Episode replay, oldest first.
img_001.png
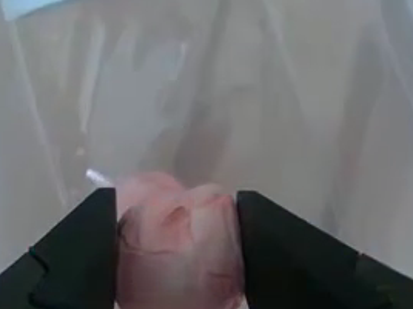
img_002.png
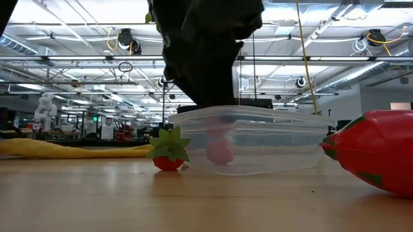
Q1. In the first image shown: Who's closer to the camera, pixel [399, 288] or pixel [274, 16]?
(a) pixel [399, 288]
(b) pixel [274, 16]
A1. (a) pixel [399, 288]

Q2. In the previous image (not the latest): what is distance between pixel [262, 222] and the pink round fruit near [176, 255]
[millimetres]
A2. 18 mm.

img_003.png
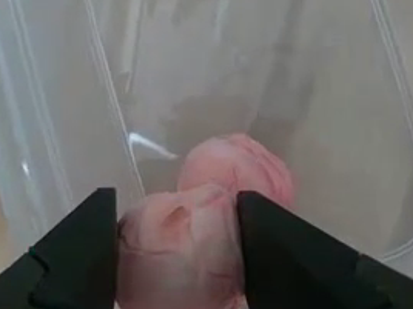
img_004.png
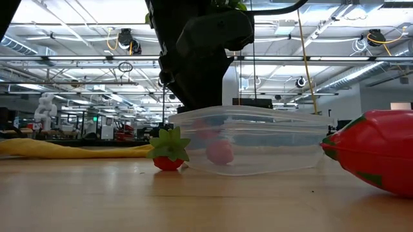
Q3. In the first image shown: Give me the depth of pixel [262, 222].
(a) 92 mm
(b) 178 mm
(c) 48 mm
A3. (a) 92 mm

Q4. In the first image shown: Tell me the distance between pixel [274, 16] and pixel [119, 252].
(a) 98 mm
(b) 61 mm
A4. (a) 98 mm

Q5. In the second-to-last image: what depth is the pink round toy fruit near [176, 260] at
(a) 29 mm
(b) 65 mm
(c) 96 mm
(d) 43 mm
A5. (c) 96 mm

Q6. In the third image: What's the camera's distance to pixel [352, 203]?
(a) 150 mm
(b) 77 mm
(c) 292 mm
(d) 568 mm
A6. (a) 150 mm

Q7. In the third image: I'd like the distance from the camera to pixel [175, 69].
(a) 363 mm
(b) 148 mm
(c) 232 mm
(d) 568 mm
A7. (b) 148 mm

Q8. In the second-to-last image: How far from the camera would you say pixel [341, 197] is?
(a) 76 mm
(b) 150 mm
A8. (b) 150 mm

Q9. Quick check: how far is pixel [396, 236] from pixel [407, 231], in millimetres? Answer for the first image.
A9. 3 mm.

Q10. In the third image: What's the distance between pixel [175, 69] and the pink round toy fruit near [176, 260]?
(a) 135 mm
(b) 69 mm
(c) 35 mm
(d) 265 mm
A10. (b) 69 mm

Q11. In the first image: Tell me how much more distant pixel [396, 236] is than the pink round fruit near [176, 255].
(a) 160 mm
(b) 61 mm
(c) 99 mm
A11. (b) 61 mm

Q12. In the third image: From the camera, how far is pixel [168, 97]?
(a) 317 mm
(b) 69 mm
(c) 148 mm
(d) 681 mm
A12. (c) 148 mm

